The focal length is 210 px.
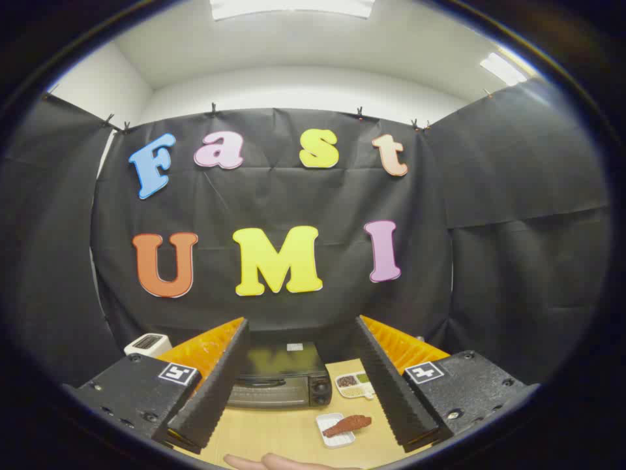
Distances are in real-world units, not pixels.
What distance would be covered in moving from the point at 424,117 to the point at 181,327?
197.1 cm

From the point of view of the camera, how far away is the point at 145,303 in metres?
0.641

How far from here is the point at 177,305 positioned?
68.6 cm

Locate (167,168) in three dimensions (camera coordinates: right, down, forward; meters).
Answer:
(-0.653, -0.351, 0.739)

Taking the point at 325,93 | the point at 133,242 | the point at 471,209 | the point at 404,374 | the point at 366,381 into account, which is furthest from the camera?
the point at 325,93

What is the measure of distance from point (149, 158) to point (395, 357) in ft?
3.784

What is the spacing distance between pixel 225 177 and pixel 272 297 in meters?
0.601

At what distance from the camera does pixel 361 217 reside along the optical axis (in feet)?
2.995

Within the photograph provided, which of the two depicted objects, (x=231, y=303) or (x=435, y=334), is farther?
(x=435, y=334)

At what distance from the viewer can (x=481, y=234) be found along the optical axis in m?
0.780

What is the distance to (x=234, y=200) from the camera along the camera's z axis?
2.640 ft

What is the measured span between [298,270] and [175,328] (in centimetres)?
62.0

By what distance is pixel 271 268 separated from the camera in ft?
2.647

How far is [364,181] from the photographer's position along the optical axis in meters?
0.933

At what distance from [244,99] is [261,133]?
1.045 feet

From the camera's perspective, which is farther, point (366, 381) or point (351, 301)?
point (351, 301)

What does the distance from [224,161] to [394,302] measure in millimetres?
1061

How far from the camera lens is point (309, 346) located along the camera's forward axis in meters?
0.586

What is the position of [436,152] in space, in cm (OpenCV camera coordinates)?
(74.2, -56.4, 99.7)

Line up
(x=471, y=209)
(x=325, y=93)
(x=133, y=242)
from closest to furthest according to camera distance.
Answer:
(x=133, y=242) < (x=471, y=209) < (x=325, y=93)

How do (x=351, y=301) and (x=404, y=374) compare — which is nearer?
(x=404, y=374)

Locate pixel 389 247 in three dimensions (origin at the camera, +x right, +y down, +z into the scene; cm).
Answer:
(34.8, 6.2, 91.0)

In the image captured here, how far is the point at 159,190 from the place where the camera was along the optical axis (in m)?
0.724
